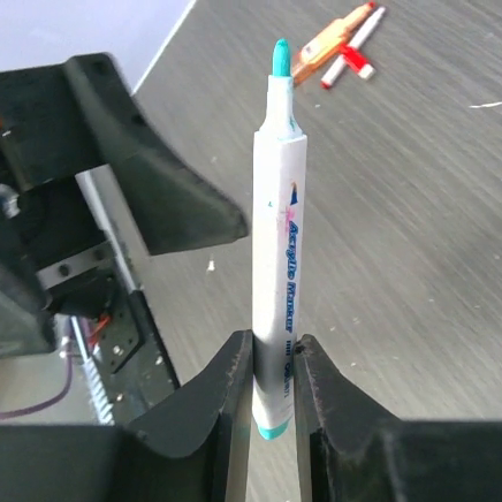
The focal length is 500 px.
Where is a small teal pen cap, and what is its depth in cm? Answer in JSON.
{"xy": [279, 52], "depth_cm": 10.7}
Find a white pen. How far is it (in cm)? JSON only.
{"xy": [279, 137], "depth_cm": 11.2}
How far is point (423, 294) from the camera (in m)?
0.36
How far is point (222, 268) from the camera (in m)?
0.50
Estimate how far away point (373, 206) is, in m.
0.40
